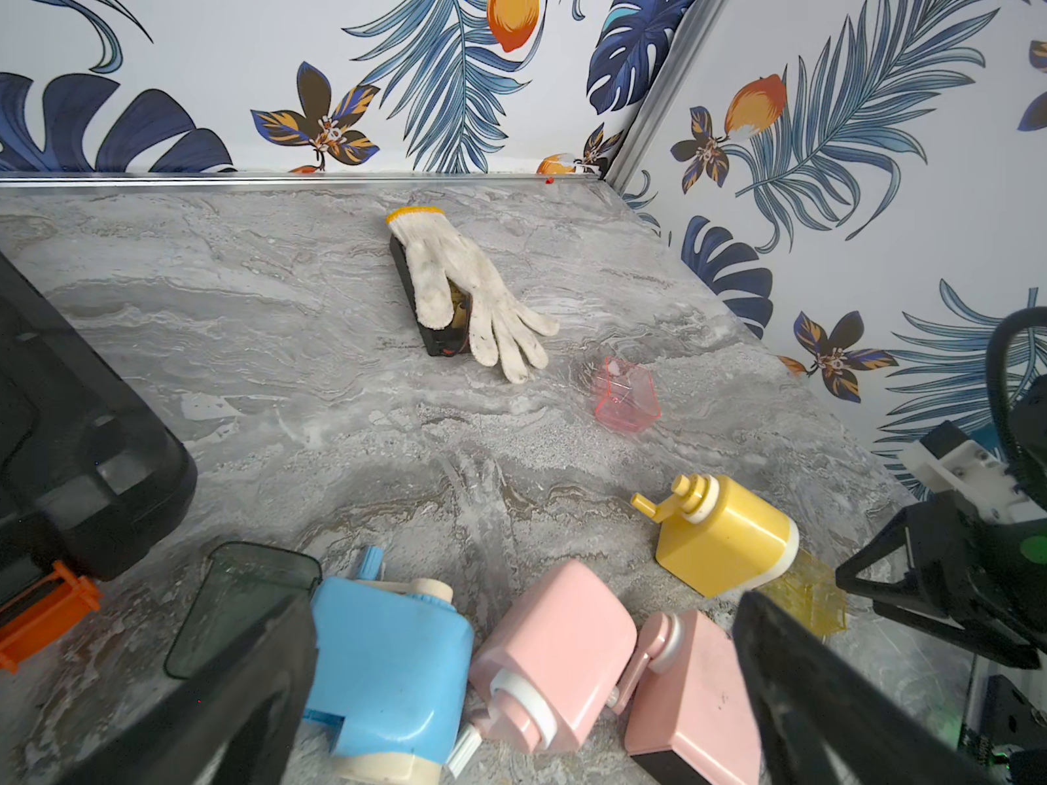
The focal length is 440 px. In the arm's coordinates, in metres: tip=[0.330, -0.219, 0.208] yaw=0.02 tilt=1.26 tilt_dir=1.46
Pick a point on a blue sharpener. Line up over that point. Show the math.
Blue sharpener: at (384, 666)
Spot straight below the gripper: (407, 719)
Error right in the picture ≈ -0.014 m
Error up in the picture ≈ 0.017 m
Picture right, in the arm's axes = (cos(yaw), sin(yaw)) = (cos(0.02), sin(0.02)) = (1.000, 0.020)
Picture up, in the arm's axes = (-sin(yaw), cos(yaw)) = (-0.020, 1.000)
Move = error right × picture right + error up × picture up = -0.014 × (1.000, 0.020) + 0.017 × (-0.020, 1.000) = (-0.014, 0.017) m
Goal = tip + move = (0.330, -0.219) + (-0.014, 0.017) = (0.316, -0.202) m
Length of the move = √((-0.014)² + 0.017²) = 0.022 m
Lined up already (within 0.02 m)? 0.022 ≥ 0.02, so no
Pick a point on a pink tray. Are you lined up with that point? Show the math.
Pink tray: at (626, 398)
Spot straight below the gripper: (407, 719)
Error right in the picture ≈ 0.182 m
Error up in the picture ≈ 0.262 m
Picture right, in the arm's axes = (cos(yaw), sin(yaw)) = (cos(0.02), sin(0.02)) = (1.000, 0.020)
Picture up, in the arm's axes = (-sin(yaw), cos(yaw)) = (-0.020, 1.000)
Move = error right × picture right + error up × picture up = 0.182 × (1.000, 0.020) + 0.262 × (-0.020, 1.000) = (0.177, 0.266) m
Goal = tip + move = (0.330, -0.219) + (0.177, 0.266) = (0.507, 0.047) m
Length of the move = √(0.177² + 0.266²) = 0.320 m
Lined up (within 0.02 m)? 0.320 ≥ 0.02, so no
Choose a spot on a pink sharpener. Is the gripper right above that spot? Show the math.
Pink sharpener: at (554, 659)
Spot straight below the gripper: (407, 719)
Error right in the picture ≈ 0.060 m
Error up in the picture ≈ 0.022 m
Picture right, in the arm's axes = (cos(yaw), sin(yaw)) = (cos(0.02), sin(0.02)) = (1.000, 0.020)
Picture up, in the arm's axes = (-sin(yaw), cos(yaw)) = (-0.020, 1.000)
Move = error right × picture right + error up × picture up = 0.060 × (1.000, 0.020) + 0.022 × (-0.020, 1.000) = (0.060, 0.023) m
Goal = tip + move = (0.330, -0.219) + (0.060, 0.023) = (0.390, -0.196) m
Length of the move = √(0.060² + 0.023²) = 0.064 m
Lined up (within 0.02 m)? 0.064 ≥ 0.02, so no
